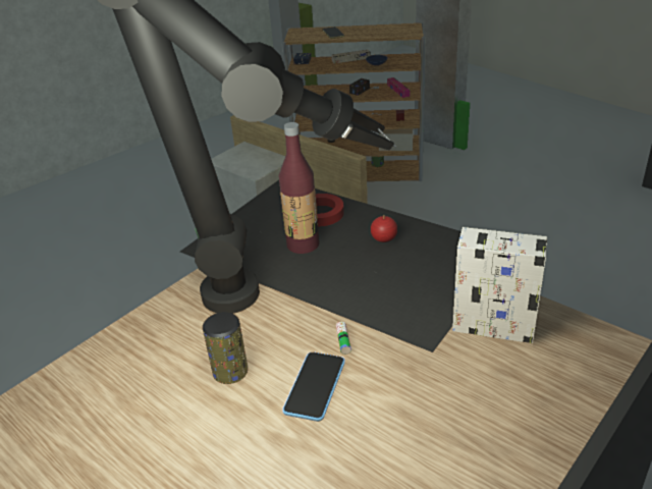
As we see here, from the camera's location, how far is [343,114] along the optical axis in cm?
111.4

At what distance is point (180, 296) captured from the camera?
143.4cm

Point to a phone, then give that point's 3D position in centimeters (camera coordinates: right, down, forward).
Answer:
(314, 386), at (-2.1, 25.1, 119.0)

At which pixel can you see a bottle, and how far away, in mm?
(297, 196), 1449 mm

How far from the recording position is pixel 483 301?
1231 millimetres

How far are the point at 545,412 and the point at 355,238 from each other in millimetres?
614

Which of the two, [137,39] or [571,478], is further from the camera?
[137,39]

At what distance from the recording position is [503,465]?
41.04 inches

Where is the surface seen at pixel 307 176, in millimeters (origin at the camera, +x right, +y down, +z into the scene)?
(-40, -145, 1436)

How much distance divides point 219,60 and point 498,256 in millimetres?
569

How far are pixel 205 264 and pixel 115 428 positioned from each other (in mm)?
344

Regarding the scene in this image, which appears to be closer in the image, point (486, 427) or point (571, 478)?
point (571, 478)

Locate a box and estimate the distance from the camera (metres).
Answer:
(498,283), 1.199 metres

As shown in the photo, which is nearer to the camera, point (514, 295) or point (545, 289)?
point (514, 295)

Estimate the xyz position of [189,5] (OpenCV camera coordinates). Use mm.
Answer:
(-208, -365, 1027)

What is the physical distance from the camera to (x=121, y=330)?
4.453 feet

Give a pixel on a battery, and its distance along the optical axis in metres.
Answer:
(343, 337), 1.269 metres

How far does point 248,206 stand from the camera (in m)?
1.72

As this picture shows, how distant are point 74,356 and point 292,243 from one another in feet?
1.70

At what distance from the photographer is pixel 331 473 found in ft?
3.44

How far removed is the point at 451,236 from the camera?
155.4cm
